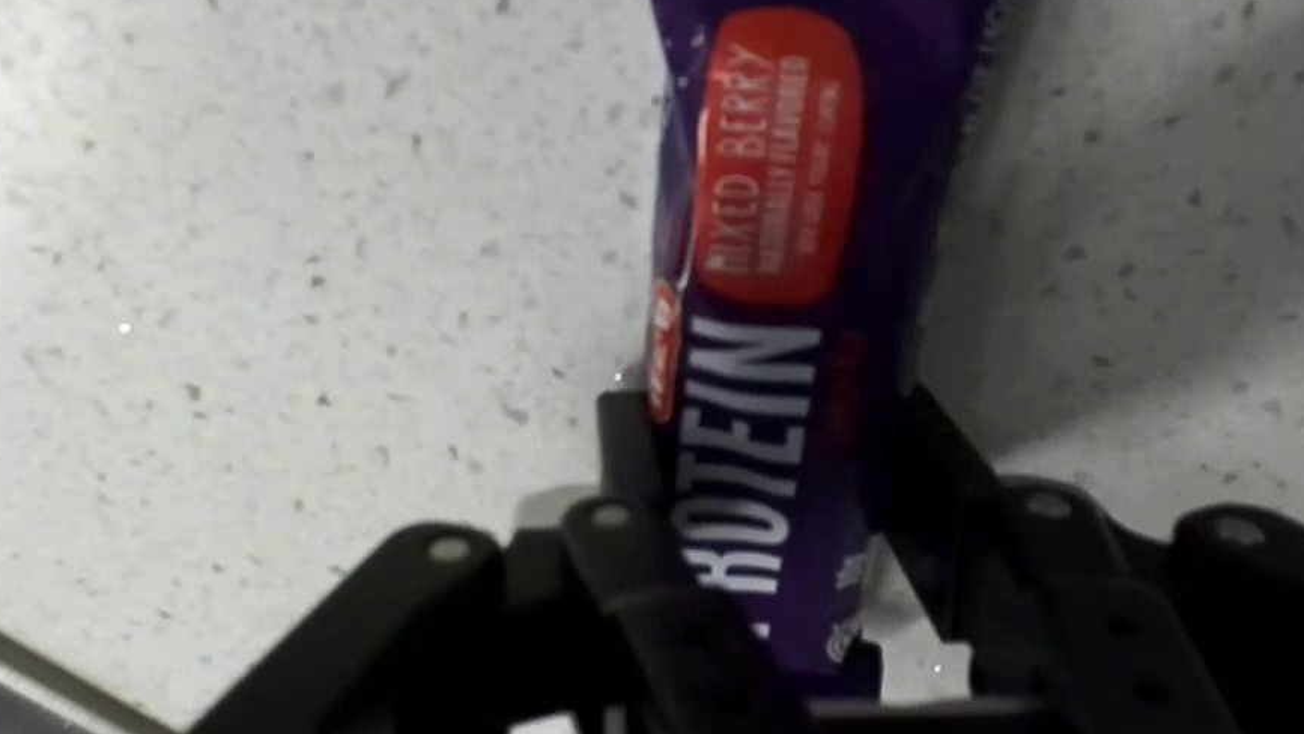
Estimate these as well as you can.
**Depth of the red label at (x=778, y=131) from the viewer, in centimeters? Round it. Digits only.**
12

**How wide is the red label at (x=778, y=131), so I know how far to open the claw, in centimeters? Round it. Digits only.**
2

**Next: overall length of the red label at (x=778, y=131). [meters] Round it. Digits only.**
0.04

